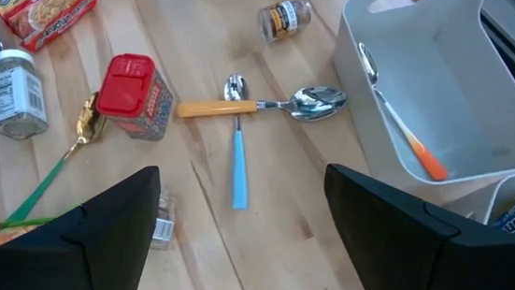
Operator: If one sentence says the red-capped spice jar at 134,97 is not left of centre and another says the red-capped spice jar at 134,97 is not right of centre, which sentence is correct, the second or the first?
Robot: the second
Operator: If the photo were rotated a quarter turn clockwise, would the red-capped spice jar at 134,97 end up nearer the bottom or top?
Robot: top
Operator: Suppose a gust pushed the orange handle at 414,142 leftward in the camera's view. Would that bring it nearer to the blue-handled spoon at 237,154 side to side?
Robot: yes
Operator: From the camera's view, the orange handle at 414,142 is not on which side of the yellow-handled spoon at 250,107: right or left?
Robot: left
